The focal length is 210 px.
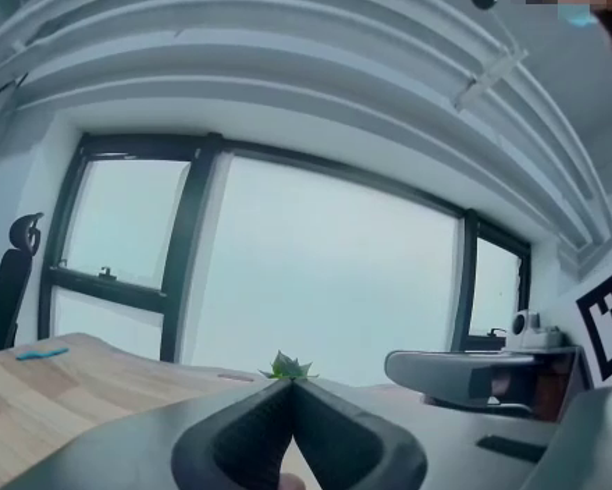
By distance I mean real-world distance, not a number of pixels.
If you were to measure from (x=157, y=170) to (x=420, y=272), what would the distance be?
63.36 inches

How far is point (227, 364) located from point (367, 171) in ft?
4.239

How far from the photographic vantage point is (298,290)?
40.83 inches

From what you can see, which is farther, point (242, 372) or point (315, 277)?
point (315, 277)

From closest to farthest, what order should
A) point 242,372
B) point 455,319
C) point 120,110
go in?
point 242,372 → point 120,110 → point 455,319

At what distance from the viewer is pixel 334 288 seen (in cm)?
107.5

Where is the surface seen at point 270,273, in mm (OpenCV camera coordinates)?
(-176, 140, 1027)

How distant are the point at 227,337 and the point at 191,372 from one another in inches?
15.64

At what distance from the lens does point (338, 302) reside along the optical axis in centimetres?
106.6

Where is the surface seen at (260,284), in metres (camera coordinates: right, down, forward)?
(-0.223, 0.194, 1.007)

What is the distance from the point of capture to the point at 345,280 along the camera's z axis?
43.09 inches

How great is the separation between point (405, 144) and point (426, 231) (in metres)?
0.581

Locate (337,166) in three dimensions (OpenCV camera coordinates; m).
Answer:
(0.175, -0.437, 1.155)

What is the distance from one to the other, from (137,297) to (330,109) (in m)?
1.257

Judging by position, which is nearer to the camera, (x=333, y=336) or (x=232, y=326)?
(x=232, y=326)

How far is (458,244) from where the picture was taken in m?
1.301

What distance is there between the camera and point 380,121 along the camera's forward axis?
3.037 ft

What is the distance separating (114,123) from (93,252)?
0.740 meters

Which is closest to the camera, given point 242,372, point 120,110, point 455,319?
point 242,372

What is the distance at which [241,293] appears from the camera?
3.222ft

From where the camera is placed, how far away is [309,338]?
1.002 metres

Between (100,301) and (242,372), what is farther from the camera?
(100,301)

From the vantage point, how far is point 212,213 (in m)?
1.018
